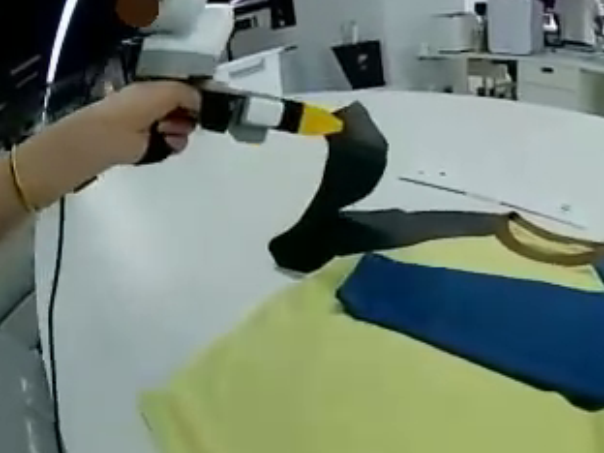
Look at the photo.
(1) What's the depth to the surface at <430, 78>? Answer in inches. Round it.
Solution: 112
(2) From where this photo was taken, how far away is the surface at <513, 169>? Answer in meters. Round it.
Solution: 0.58
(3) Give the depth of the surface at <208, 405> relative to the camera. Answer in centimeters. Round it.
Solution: 31
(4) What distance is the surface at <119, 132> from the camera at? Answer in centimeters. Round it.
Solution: 27
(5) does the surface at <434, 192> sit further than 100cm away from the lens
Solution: no
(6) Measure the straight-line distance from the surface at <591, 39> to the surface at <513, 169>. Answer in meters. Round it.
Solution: 4.00
